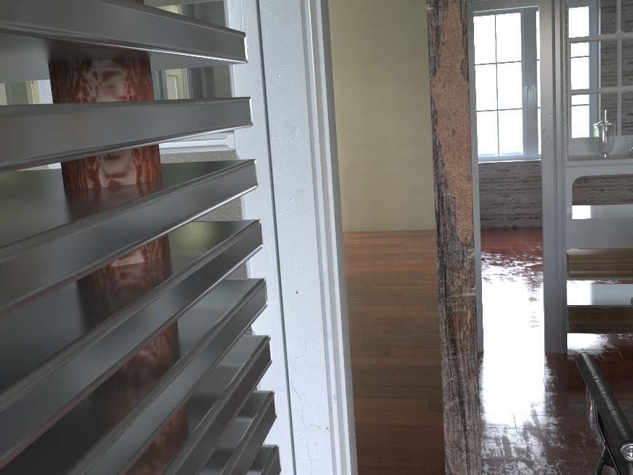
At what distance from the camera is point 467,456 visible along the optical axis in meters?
1.25

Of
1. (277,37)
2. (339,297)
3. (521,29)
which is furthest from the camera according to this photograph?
(521,29)

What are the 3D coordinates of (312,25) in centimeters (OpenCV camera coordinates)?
(-1, -47, 140)

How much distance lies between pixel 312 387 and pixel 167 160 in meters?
0.65

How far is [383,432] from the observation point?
10.8 feet

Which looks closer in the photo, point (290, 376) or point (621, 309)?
point (290, 376)

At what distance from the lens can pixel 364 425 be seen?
338 centimetres

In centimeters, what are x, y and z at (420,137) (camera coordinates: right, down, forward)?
(126, -121, 765)

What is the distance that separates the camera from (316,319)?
1.53 metres

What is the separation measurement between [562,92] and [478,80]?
3.93 metres

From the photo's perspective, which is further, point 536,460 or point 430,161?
point 430,161

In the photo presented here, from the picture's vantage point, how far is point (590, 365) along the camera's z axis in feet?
4.99

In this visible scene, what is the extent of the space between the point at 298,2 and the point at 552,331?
3.28m

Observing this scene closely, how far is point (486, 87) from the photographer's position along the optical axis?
7504 millimetres

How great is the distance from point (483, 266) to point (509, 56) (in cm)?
278

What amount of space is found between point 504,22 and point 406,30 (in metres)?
1.14

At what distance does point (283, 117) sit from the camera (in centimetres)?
144

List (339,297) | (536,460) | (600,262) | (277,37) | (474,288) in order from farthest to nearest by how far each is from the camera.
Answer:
(600,262) > (536,460) > (339,297) > (277,37) > (474,288)

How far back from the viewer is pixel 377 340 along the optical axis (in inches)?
177

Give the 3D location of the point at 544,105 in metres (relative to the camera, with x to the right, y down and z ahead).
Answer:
(1.36, -0.79, 3.77)

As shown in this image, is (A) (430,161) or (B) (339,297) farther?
(A) (430,161)

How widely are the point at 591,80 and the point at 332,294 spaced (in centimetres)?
321

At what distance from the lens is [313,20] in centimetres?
141
